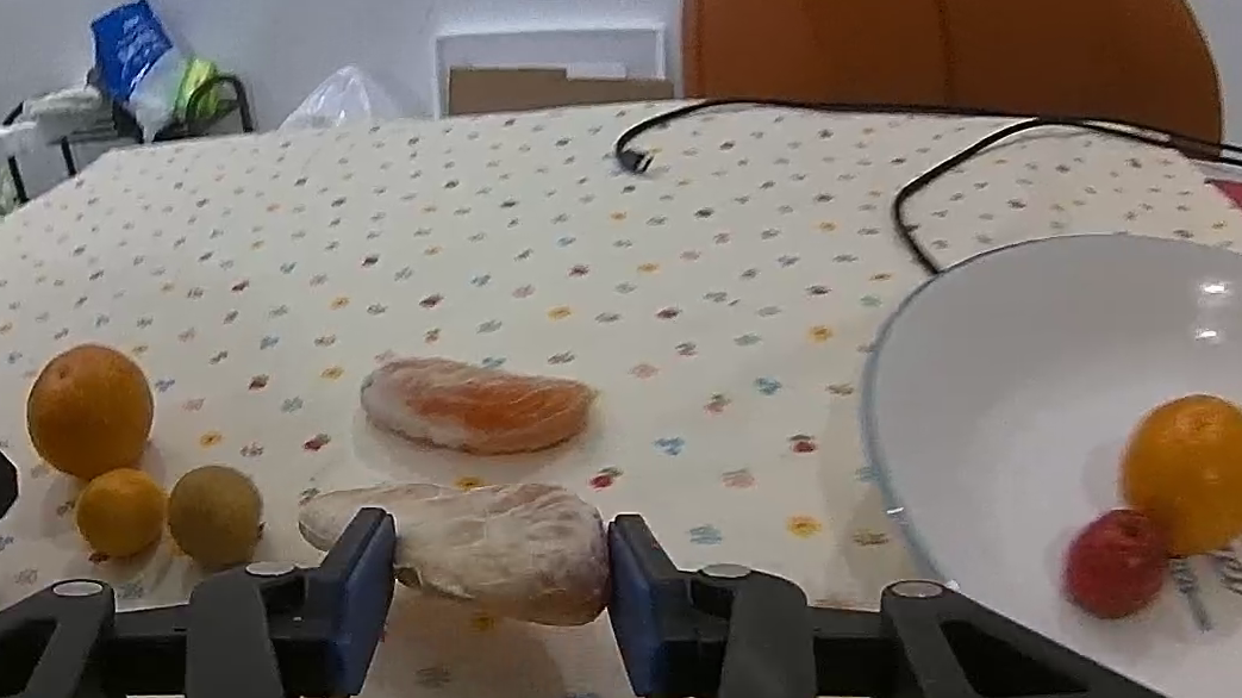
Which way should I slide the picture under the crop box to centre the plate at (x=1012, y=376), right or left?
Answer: left
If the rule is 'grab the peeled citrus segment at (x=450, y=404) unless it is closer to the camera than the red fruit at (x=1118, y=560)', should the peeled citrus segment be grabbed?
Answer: yes
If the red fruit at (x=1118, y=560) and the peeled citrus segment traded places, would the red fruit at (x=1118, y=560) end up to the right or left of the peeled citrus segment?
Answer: left
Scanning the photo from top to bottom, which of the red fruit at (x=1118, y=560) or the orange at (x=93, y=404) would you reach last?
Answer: the red fruit
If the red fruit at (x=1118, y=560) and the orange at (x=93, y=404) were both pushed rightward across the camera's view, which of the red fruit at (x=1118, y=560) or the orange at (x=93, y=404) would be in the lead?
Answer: the red fruit
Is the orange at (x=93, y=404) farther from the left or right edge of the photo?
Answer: right
